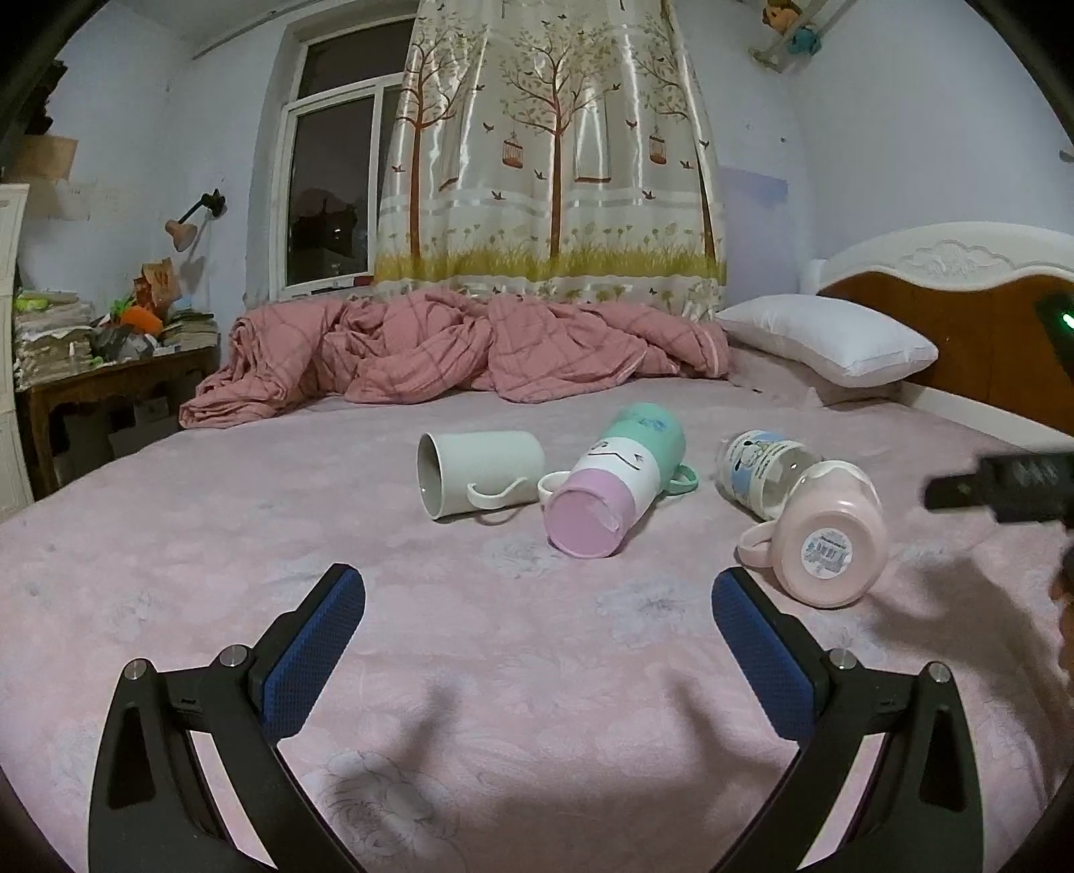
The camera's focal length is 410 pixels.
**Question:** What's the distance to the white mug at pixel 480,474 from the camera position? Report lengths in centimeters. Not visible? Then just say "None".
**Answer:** 36.8

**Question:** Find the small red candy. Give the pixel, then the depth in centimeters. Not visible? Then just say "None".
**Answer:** None

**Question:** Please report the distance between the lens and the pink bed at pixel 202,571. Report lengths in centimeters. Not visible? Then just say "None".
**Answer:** 25.5

